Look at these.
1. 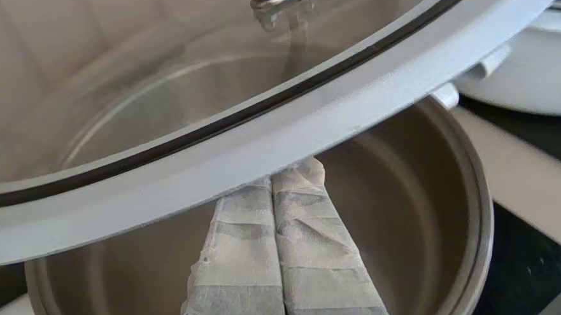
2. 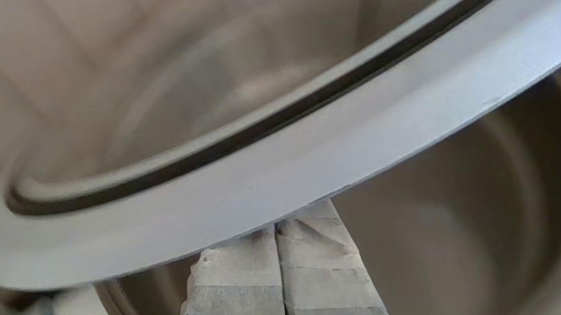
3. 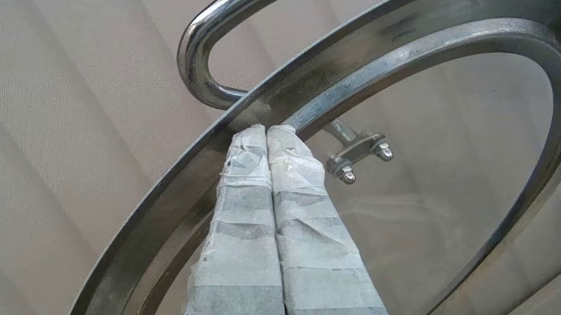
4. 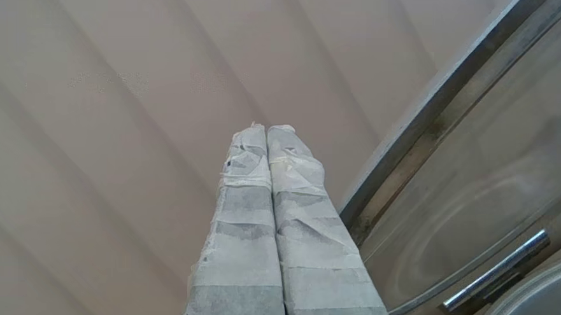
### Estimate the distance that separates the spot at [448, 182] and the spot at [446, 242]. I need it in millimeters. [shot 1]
44 millimetres

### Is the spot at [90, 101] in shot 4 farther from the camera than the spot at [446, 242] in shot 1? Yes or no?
No

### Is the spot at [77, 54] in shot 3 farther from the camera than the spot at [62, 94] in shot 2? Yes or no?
No

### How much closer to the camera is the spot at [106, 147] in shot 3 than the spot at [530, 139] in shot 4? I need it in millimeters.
93 millimetres

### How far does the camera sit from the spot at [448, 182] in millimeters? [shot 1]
316 millimetres

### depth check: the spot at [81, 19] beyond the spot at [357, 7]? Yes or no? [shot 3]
No

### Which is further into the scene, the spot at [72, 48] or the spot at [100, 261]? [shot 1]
The spot at [72, 48]

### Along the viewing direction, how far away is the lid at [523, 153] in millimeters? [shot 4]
402 millimetres

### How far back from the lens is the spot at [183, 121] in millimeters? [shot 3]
324 millimetres

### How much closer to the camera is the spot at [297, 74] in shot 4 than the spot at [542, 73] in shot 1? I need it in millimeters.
80 millimetres

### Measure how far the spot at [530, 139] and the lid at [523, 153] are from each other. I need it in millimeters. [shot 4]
13 millimetres

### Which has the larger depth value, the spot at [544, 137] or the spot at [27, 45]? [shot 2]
The spot at [27, 45]

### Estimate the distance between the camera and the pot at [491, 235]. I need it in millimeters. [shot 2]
312 millimetres

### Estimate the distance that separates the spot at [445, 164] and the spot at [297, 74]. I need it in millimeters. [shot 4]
159 millimetres

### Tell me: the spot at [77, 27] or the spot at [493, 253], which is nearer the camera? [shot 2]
The spot at [493, 253]

